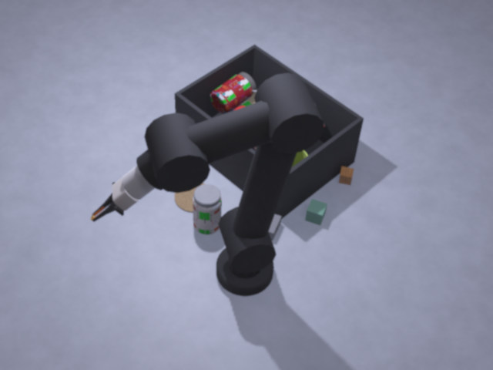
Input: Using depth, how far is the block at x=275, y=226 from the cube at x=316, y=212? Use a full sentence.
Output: The estimated distance from the cube at x=316, y=212 to the block at x=275, y=226 is 0.11 meters.
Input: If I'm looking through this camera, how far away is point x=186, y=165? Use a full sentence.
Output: The photo places point x=186, y=165 at a depth of 1.48 meters.
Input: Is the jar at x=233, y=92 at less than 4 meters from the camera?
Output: yes
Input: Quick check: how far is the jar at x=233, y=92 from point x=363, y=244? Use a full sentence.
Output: The Euclidean distance from the jar at x=233, y=92 to point x=363, y=244 measures 0.54 meters.
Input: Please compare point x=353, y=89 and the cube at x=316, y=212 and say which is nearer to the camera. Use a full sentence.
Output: Between point x=353, y=89 and the cube at x=316, y=212, the one closer to the camera is the cube at x=316, y=212.
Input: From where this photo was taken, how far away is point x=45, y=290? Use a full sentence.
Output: Point x=45, y=290 has a depth from the camera of 1.86 meters.
